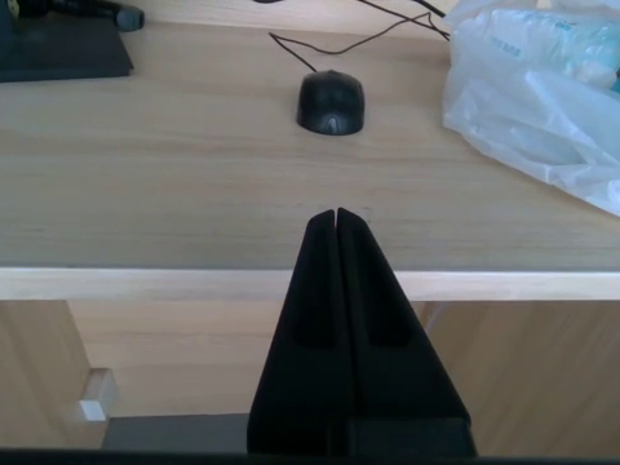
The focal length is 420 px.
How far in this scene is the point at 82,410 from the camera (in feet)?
2.788

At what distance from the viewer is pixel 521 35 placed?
361mm

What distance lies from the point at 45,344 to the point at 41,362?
30 millimetres

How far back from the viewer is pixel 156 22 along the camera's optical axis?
52.5cm

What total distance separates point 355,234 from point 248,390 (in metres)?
1.028

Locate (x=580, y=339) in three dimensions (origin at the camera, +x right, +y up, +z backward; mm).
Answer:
(316, -126, -498)

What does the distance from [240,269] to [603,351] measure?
1.503ft

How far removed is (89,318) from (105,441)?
375mm

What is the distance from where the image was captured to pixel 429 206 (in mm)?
257

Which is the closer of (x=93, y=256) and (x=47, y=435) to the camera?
(x=93, y=256)

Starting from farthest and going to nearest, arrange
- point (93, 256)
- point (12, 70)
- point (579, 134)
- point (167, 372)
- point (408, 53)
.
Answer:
point (167, 372)
point (408, 53)
point (12, 70)
point (579, 134)
point (93, 256)

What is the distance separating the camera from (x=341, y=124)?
0.323m

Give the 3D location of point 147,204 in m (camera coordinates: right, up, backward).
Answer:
(-0.092, 0.015, -0.237)

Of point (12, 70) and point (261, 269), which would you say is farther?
point (12, 70)

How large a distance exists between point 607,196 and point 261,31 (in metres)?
0.434

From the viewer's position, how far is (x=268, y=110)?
35.0 cm

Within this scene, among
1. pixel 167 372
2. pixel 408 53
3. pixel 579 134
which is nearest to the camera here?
pixel 579 134

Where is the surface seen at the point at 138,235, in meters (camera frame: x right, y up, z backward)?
(-0.089, -0.002, -0.217)

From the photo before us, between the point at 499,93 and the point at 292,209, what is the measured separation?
6.76 inches

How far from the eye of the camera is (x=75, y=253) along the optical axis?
0.202 metres

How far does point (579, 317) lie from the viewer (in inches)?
19.48

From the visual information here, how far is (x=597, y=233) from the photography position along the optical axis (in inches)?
9.73
